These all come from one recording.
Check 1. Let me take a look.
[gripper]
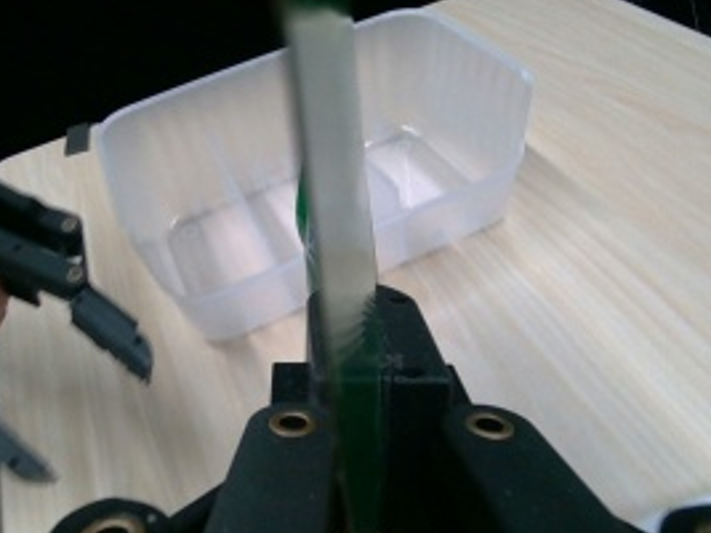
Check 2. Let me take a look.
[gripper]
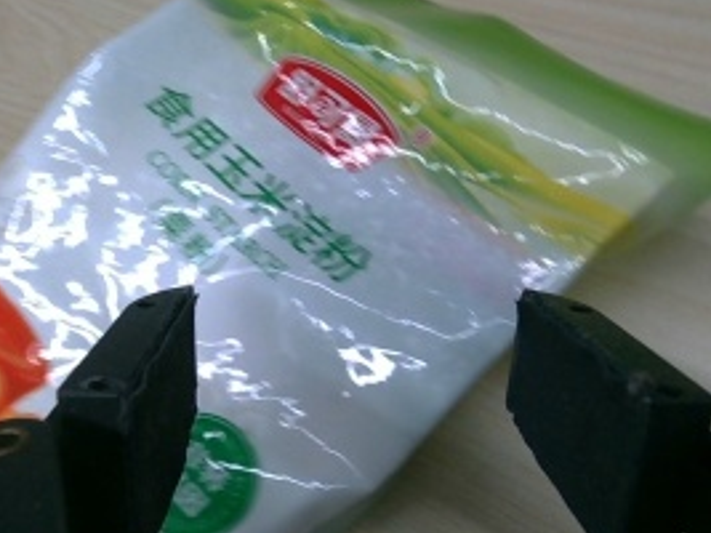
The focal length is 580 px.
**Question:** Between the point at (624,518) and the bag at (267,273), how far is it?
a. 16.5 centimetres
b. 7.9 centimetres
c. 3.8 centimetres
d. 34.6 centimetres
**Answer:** b

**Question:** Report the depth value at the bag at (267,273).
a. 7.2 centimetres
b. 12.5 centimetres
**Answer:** b

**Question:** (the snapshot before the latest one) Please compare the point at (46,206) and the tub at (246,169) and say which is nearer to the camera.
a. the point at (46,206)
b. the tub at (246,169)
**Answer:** a

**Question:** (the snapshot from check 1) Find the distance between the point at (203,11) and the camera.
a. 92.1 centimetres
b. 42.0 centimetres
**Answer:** a

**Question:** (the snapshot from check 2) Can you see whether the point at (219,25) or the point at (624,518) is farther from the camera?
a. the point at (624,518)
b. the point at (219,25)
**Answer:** b

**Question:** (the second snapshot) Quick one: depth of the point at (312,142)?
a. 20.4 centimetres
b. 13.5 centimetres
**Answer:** b

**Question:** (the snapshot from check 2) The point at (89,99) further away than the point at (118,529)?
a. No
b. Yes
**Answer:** b

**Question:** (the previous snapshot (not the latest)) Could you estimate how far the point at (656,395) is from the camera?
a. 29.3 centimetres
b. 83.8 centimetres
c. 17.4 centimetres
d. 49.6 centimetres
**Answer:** a

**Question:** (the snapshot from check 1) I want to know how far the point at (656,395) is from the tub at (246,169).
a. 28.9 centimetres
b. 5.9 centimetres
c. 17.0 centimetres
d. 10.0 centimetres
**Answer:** a

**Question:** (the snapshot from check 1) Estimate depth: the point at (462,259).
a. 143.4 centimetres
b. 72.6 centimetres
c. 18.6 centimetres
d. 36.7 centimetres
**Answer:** d

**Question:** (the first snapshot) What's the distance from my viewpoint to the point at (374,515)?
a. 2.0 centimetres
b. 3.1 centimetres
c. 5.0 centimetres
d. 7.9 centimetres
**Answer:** d

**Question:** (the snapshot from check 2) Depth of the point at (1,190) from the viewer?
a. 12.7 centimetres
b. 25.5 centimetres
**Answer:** a

